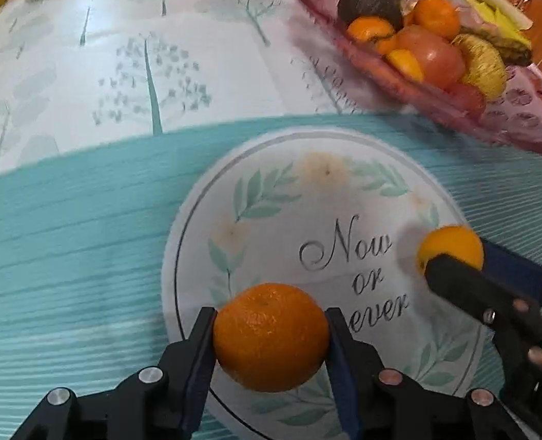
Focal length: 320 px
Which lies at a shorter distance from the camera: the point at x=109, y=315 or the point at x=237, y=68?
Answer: point at x=109, y=315
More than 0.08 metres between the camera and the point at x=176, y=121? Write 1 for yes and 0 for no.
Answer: 1
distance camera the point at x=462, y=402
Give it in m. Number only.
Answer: 0.064
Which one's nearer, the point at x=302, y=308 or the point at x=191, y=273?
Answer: point at x=302, y=308
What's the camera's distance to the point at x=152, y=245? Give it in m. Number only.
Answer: 0.156
